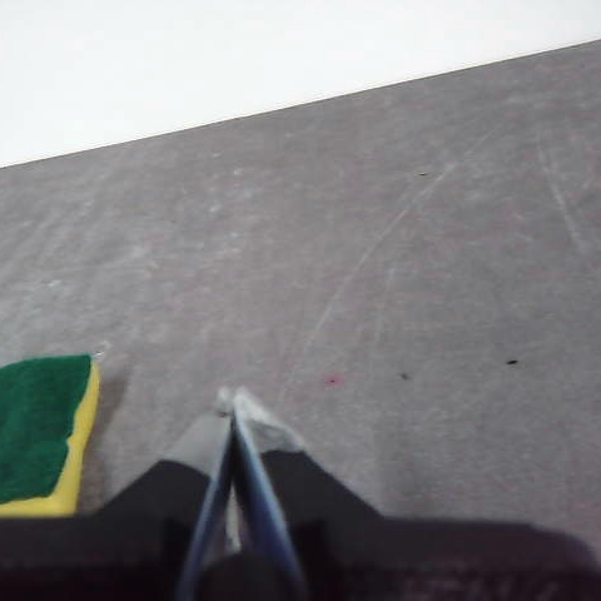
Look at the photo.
Query: Where is the cloth at (25, 438) left-right relative to the gripper fingers, and how far? Use a full sentence.
Result: The side-to-side move that centers the gripper on the cloth at (25, 438) is 101 mm to the left.
Query: What advance is still needed to bring the fingertips level with the cloth at (25, 438)? Use a full sentence.
Result: Along where the gripper points, the separation between its tips and the cloth at (25, 438) is 117 mm.
Query: To aim straight at the cloth at (25, 438), how far up or down in the end effector's frame should the gripper travel? Use a full sentence.
Result: The vertical component of the cloth at (25, 438)'s offset from the gripper axis, in the wrist image, is 91 mm down.
